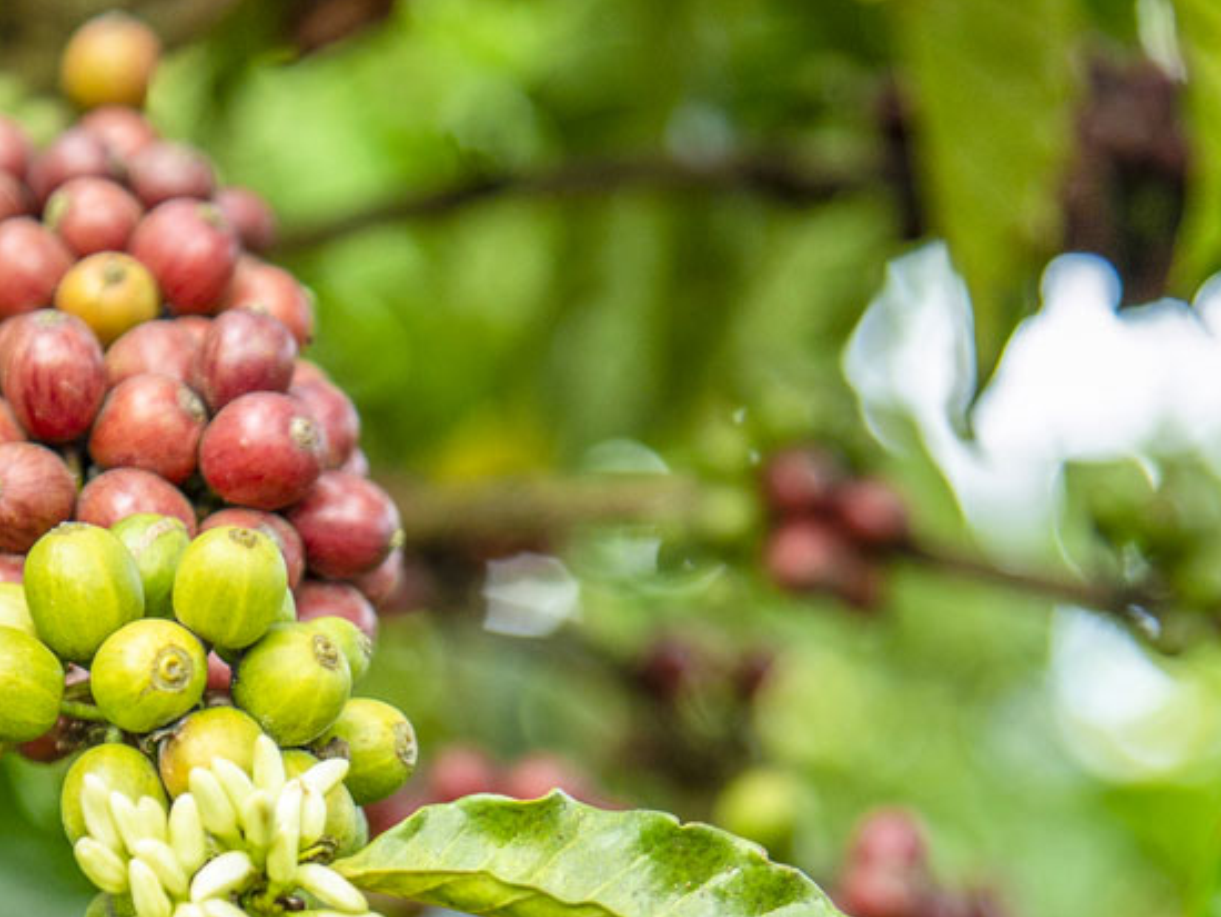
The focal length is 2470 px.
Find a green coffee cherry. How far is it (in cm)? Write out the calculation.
Location: (81, 589)
Opposite edges: (78, 522), (83, 662)
Size in the image = √((83 - 78)² + (662 - 522)²) = 140 px
Real size ≈ 1.3 cm
Depth = focal length × real size / size in the image = 2470 × 1.3 / 140 = 22.9 cm
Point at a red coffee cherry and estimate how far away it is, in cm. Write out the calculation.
Location: (54, 376)
Opposite edges: (49, 311), (58, 440)
Size in the image = √((58 - 49)² + (440 - 311)²) = 129 px
Real size ≈ 1.3 cm
Depth = focal length × real size / size in the image = 2470 × 1.3 / 129 = 24.9 cm
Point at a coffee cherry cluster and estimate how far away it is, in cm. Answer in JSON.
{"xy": [112, 363], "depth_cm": 26.1}
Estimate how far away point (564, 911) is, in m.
0.223
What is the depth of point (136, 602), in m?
0.234
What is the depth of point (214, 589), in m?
0.229
